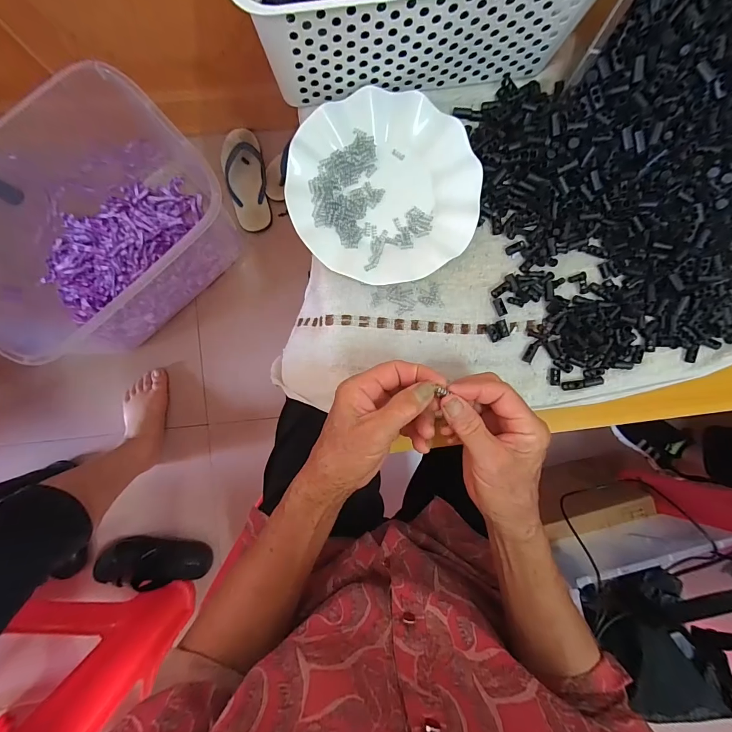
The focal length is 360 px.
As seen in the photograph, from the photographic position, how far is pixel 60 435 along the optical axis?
2.657ft

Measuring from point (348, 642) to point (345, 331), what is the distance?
265 millimetres

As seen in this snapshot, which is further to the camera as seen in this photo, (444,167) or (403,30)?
(444,167)

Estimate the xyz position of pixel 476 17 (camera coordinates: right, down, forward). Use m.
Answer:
(0.088, -0.278, 0.285)

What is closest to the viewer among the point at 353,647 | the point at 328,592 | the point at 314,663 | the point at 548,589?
the point at 314,663

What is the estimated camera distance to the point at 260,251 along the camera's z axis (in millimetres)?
827

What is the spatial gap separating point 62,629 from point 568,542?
0.923 m

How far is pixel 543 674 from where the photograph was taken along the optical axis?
31.6 cm

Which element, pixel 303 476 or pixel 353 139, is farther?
pixel 353 139

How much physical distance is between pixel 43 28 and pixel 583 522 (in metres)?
1.217

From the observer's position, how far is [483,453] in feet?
0.902

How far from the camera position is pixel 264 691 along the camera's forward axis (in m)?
0.230

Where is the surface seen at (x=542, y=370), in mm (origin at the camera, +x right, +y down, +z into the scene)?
(181, 5, 367)

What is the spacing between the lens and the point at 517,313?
36.9 cm

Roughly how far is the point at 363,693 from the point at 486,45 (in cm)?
52.2

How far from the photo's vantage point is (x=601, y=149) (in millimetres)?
333

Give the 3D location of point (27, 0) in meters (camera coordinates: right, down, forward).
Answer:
(-0.487, -0.527, 0.515)

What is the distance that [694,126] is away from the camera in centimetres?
31.5

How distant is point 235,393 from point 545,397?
0.693 metres

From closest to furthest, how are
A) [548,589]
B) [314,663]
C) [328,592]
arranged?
1. [314,663]
2. [548,589]
3. [328,592]

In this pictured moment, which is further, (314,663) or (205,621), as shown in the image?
(205,621)

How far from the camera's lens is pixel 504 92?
36.0 centimetres

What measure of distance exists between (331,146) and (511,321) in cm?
25.2
